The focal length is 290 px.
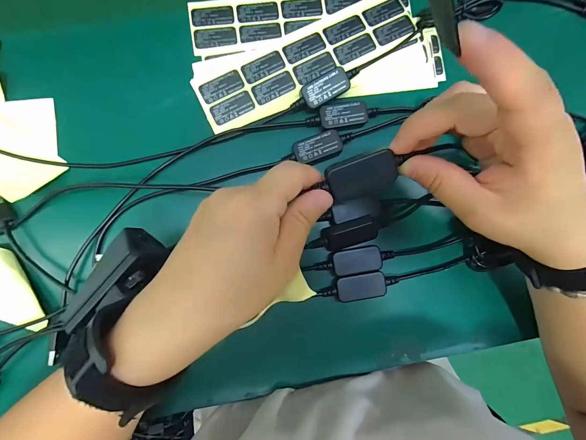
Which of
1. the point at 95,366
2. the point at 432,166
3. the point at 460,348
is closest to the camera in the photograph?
the point at 95,366

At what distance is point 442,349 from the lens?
0.255 m

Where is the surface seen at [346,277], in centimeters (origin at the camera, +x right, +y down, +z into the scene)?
(4.6, 5.0, 24.8)

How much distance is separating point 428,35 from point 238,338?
332 millimetres

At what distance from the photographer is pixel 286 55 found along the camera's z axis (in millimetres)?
256

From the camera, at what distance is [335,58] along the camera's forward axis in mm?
259

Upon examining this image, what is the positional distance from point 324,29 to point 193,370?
31.5 centimetres

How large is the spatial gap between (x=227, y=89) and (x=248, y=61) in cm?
3.2

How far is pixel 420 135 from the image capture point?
0.537 ft

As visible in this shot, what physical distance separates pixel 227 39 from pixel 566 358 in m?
0.380

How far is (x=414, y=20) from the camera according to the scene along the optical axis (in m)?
0.264

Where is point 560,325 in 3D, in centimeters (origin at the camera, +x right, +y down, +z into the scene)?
(19.4, 7.6, 21.0)

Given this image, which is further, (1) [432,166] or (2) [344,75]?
(2) [344,75]

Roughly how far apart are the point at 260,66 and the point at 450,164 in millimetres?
182

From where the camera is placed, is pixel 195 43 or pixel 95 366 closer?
pixel 95 366

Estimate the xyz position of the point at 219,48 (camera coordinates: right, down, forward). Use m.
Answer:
(-0.066, -0.154, 0.259)

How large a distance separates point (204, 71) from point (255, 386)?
278mm

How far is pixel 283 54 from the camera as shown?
0.256 m

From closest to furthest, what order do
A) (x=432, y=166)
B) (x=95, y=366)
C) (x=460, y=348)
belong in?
(x=95, y=366), (x=432, y=166), (x=460, y=348)

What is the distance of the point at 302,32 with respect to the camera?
0.261 meters

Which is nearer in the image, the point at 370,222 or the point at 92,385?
the point at 92,385

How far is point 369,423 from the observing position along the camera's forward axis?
0.182 m

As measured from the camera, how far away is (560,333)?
214 mm
